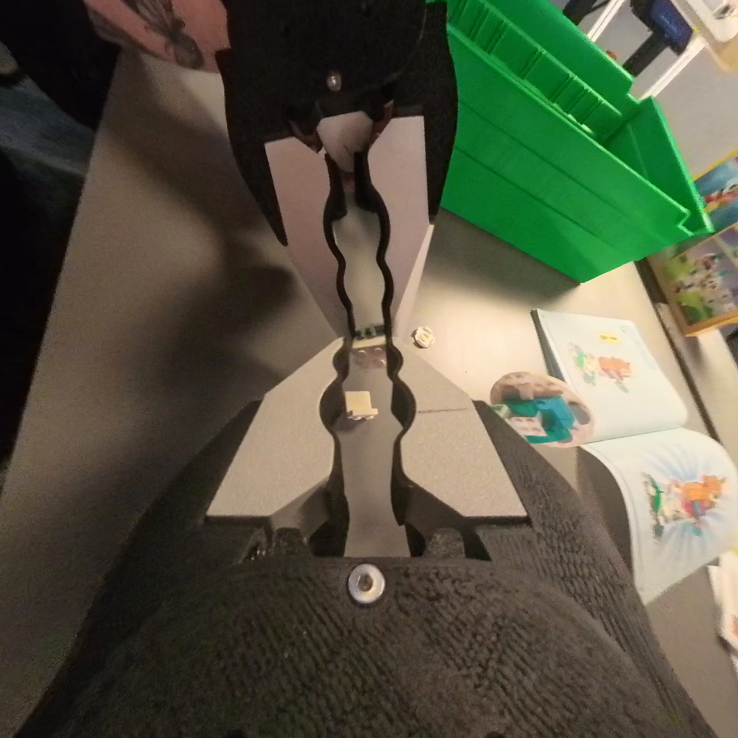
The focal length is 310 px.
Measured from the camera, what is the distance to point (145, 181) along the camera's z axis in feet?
0.60

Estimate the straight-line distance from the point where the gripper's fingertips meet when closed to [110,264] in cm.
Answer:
13.9

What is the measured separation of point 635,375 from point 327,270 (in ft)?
1.12

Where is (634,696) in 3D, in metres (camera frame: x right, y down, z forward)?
(0.034, 0.042, 0.039)

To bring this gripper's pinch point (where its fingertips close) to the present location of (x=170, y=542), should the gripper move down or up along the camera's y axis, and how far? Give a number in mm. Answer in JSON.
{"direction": "down", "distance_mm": 47}

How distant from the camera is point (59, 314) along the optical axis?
0.14m

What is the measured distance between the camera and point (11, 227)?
0.688 feet

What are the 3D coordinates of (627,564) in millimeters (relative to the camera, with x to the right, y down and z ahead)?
(198, 149, 236)

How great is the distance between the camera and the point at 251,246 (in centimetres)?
19.7

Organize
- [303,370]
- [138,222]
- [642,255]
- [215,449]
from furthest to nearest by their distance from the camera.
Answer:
[642,255] > [138,222] > [303,370] > [215,449]

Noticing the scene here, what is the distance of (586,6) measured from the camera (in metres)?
1.13

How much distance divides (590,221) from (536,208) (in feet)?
0.17

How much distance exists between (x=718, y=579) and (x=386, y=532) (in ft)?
1.08

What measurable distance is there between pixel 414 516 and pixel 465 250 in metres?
0.27

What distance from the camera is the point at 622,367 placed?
313 millimetres

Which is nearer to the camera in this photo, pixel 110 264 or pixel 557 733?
pixel 557 733

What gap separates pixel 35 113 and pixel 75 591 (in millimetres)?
1432

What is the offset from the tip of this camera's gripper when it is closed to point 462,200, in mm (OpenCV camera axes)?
(84, -137, 125)

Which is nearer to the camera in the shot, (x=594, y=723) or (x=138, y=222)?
(x=594, y=723)

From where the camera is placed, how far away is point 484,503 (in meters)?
0.07

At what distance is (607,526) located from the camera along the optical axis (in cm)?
24.1

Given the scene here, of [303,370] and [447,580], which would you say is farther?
[303,370]

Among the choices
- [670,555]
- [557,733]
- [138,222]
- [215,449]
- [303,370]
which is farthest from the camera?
[670,555]

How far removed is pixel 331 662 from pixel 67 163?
53.77 inches

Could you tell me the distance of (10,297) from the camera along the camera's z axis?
198mm

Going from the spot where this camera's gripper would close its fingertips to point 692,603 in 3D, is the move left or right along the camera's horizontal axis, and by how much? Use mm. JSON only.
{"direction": "right", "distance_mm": 262}

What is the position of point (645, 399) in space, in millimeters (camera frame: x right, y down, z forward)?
(271, 30, 303)
